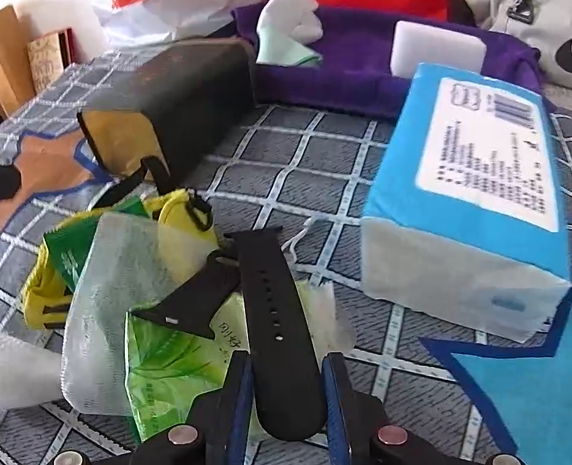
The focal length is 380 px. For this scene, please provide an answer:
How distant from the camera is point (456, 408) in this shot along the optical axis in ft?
0.432

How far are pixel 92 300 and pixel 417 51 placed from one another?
0.311m

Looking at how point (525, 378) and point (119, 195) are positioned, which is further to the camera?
point (119, 195)

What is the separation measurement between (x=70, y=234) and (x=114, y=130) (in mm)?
89

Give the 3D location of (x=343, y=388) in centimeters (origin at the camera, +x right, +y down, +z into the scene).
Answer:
(1.5, 4.1, 9.4)

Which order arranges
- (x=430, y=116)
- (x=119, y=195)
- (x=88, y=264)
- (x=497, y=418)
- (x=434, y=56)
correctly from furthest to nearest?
(x=434, y=56)
(x=119, y=195)
(x=430, y=116)
(x=88, y=264)
(x=497, y=418)

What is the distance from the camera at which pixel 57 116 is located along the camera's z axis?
363mm

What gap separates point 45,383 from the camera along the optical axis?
0.463 feet

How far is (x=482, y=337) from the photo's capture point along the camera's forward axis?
0.504ft

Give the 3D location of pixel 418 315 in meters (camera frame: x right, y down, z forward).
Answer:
(0.062, 0.038, 0.166)

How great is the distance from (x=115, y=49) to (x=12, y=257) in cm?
41.0

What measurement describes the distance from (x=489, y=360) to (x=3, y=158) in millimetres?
456

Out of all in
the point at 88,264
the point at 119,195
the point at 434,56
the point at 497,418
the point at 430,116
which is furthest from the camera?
the point at 434,56

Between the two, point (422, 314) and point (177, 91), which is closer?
point (422, 314)

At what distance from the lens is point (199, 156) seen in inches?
10.15

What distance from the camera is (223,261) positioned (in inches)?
6.81

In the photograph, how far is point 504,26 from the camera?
336 mm

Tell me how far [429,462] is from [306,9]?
0.424 meters

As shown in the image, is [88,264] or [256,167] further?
[256,167]

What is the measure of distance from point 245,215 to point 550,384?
0.611ft

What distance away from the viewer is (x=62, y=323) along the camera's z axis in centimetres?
16.2

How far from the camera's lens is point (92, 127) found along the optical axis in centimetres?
23.3

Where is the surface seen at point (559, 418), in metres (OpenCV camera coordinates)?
(0.122, 0.078, 0.119)
